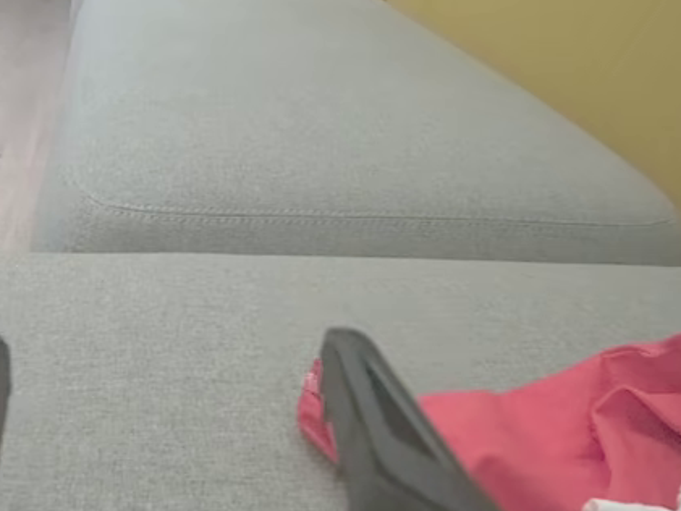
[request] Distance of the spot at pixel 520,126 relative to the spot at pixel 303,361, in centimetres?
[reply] 52.4
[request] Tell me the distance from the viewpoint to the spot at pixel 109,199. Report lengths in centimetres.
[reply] 61.3
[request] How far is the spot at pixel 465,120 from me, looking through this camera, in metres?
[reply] 0.806
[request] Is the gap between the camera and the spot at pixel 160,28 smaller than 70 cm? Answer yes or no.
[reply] No.
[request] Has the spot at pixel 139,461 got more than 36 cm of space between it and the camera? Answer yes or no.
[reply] No.
